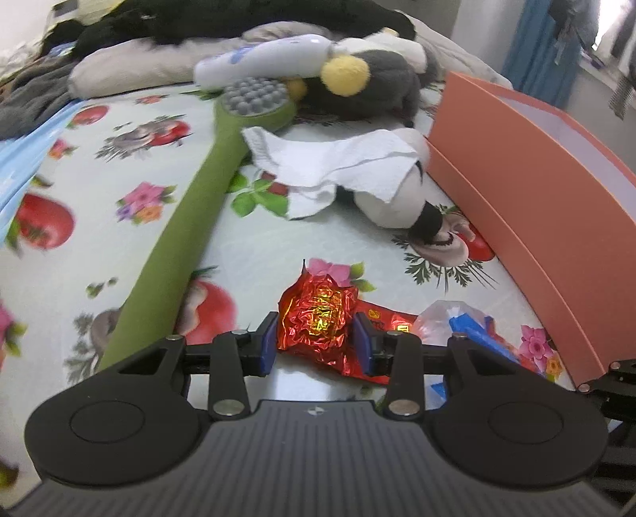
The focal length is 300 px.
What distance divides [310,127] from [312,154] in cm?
8.6

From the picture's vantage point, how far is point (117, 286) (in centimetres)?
17.7

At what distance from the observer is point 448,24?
4.735ft

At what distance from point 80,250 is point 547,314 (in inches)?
15.33

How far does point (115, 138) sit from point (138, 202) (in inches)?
5.93

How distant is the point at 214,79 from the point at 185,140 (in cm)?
13.2

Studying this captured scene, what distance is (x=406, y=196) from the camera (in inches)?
8.58

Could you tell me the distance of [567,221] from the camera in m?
0.168

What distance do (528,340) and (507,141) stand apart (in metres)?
0.170

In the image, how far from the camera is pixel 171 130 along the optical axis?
1.052 ft

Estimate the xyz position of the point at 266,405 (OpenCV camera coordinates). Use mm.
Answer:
(-11, 35, 61)

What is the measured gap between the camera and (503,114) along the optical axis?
206mm

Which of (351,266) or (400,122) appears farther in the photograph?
(400,122)

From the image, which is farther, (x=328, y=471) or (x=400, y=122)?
(x=400, y=122)

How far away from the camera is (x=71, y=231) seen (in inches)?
7.55

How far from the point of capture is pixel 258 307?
0.186 meters

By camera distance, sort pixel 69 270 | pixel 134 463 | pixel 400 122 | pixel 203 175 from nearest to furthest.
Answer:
pixel 134 463 < pixel 69 270 < pixel 203 175 < pixel 400 122

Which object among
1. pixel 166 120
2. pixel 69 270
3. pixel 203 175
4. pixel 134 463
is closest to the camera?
pixel 134 463

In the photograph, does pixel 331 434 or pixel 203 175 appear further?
pixel 203 175

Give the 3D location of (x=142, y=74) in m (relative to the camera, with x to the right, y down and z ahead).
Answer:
(-0.311, -0.312, 0.393)

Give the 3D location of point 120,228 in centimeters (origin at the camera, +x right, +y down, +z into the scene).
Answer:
(-16.4, -1.8, 21.0)

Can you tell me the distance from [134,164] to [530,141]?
0.378m

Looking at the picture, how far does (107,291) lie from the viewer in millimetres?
172
